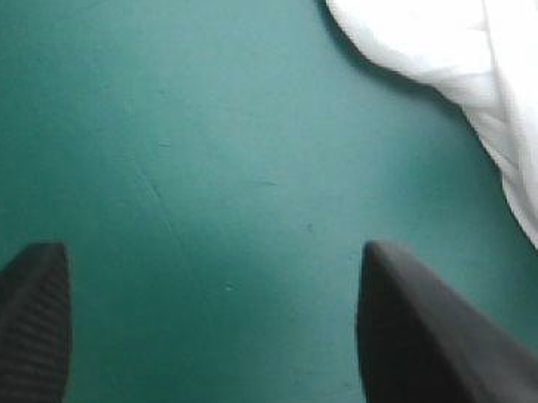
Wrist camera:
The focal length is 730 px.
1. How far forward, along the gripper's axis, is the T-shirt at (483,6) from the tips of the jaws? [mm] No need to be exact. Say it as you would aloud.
two hundred two millimetres
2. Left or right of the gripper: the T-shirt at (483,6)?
right
